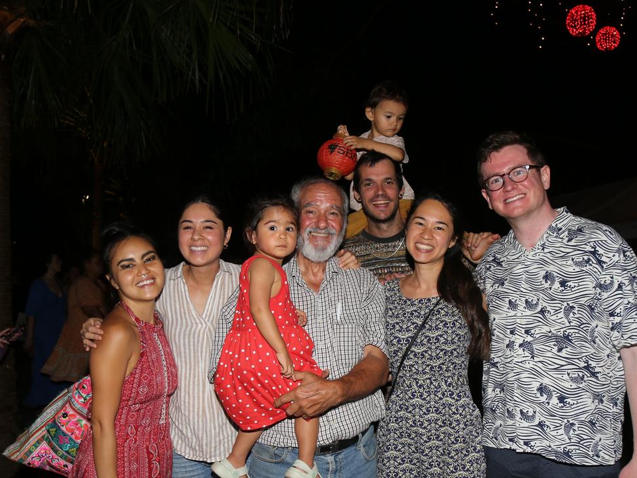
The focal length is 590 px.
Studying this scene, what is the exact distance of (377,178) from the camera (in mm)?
4276

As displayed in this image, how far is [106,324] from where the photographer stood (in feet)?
9.40

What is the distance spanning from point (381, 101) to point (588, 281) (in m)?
2.68

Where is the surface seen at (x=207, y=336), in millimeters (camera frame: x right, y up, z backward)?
(-638, -562, -3400)

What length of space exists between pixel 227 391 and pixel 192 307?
595mm

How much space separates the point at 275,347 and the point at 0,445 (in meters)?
4.61

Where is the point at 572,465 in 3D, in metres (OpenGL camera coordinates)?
(1.20, -1.07, -2.80)

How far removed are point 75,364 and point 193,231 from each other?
4888 mm

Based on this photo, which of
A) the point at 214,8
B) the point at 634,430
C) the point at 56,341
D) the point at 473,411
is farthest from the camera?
the point at 56,341

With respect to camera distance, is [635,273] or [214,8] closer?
[635,273]

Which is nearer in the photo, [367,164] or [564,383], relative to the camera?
[564,383]

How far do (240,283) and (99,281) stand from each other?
6012 millimetres

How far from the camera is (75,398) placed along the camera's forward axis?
9.84ft

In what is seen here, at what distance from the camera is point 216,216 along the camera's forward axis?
3.48 m

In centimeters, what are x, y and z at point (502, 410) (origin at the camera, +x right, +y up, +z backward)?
(92, -85, -296)

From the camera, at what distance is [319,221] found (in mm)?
3486

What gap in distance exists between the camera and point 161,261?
3.20m

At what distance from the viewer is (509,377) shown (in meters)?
2.94

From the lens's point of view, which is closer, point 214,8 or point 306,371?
point 306,371

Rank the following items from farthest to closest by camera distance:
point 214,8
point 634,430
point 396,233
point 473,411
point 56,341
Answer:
1. point 56,341
2. point 214,8
3. point 396,233
4. point 473,411
5. point 634,430

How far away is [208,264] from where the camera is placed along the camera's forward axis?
3.48 meters

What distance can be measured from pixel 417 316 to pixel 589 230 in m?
1.00

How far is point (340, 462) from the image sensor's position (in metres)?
3.18
